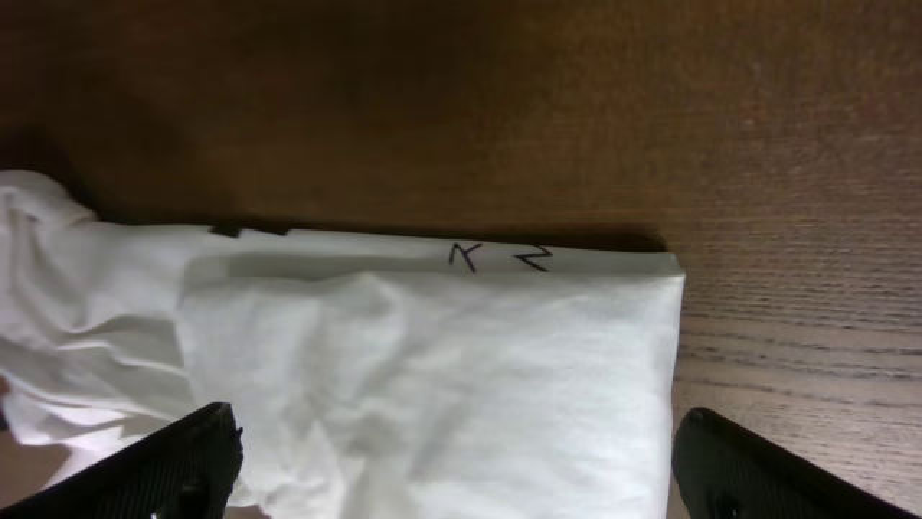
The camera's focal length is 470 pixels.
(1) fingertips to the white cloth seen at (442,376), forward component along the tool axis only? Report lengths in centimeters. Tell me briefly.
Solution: Around 8 cm to go.
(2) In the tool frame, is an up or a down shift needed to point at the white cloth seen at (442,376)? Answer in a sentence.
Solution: Move down.
